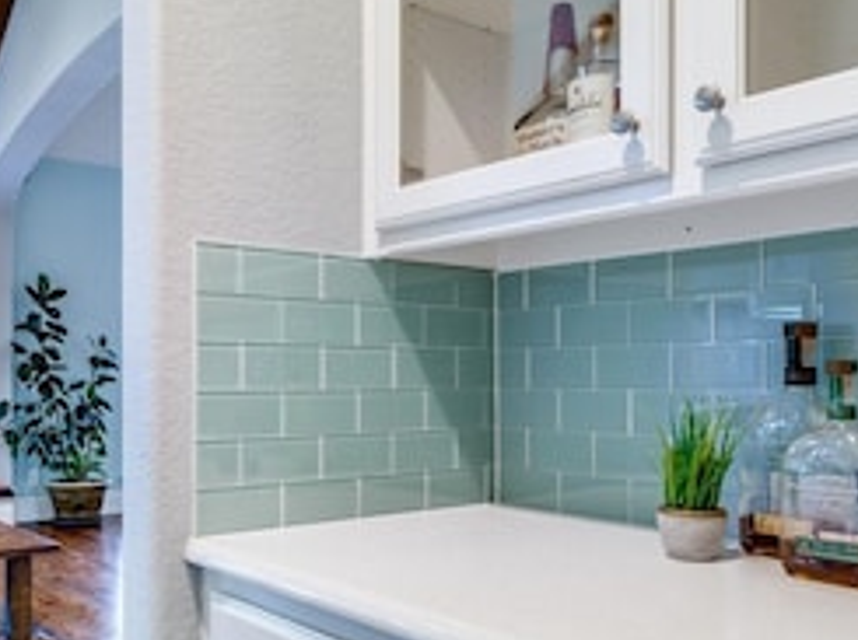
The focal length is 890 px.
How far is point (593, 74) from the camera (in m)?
1.185
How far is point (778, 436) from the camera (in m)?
1.152
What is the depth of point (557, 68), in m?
1.281
